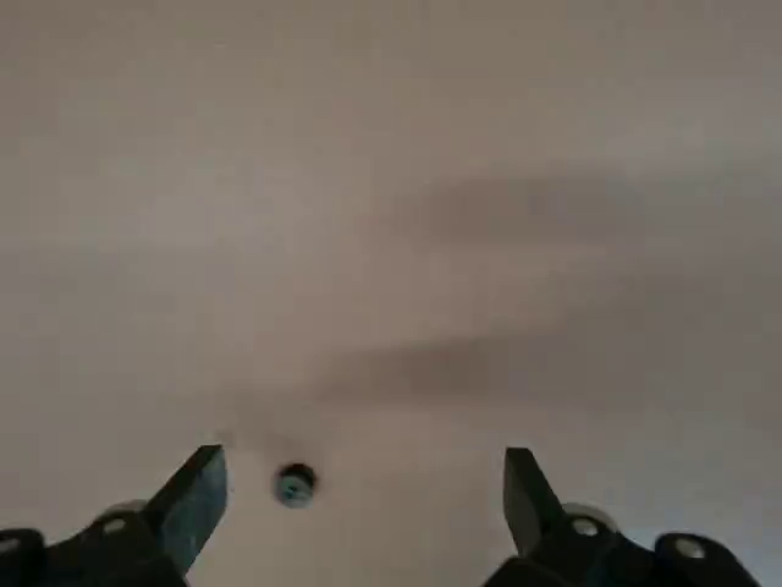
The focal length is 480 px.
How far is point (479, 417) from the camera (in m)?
0.257
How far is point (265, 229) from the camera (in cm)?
24.5
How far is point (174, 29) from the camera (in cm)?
23.2
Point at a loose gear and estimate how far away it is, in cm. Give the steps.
Location: (292, 486)
Edges: (295, 464), (295, 508)
Size in pixels = 508 - 464 = 44 px
Actual size ≈ 2.3 cm
Distance from the camera = focal length · actual size / size in pixels = 480 · 2.3 / 44 = 25.1 cm
